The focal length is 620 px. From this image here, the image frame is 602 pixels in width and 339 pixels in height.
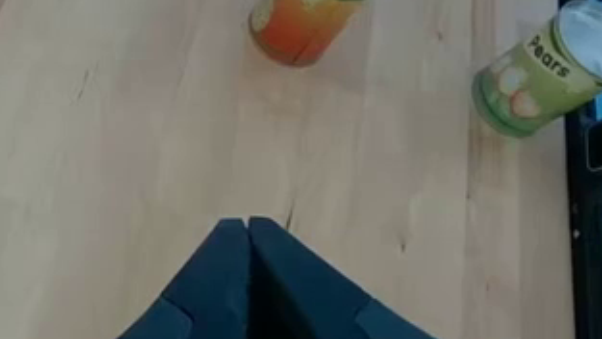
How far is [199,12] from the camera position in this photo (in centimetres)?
47.6

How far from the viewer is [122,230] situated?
1.293 feet

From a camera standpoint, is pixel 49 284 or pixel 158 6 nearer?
pixel 49 284

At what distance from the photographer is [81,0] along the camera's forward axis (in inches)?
17.28

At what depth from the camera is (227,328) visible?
0.220 feet

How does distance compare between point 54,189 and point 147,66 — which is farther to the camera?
point 147,66

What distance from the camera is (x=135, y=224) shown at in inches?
15.72

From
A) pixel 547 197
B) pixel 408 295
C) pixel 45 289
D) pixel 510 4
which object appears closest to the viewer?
pixel 45 289

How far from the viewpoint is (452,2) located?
1.930 ft

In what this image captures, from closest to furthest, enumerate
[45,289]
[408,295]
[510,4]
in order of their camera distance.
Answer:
[45,289] → [408,295] → [510,4]

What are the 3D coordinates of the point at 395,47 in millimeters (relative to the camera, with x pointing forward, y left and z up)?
(542, -76, 103)

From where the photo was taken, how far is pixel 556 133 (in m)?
0.58

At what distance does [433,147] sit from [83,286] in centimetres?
29.2

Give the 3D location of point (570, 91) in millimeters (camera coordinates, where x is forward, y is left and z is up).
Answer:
(490, -191, 57)

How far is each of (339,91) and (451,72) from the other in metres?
0.11

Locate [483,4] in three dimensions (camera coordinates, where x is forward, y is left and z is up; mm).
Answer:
(603, -164, 152)

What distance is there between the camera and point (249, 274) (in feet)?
0.27

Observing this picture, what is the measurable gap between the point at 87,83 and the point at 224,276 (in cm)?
37.3

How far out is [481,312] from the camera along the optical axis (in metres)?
0.48

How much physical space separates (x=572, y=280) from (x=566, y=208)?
0.06 meters

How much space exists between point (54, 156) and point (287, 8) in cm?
19.1

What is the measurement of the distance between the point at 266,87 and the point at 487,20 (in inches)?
9.40

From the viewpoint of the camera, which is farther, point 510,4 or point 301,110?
point 510,4
